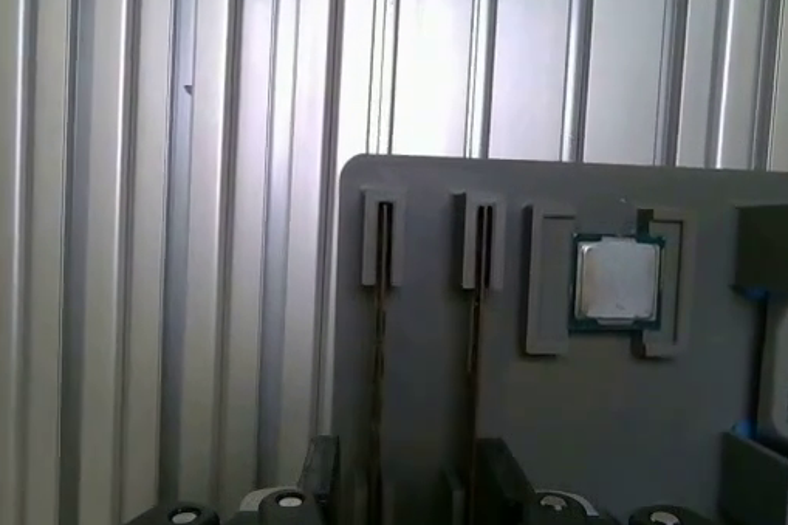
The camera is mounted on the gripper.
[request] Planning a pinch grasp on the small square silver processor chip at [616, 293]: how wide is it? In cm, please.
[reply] 3 centimetres
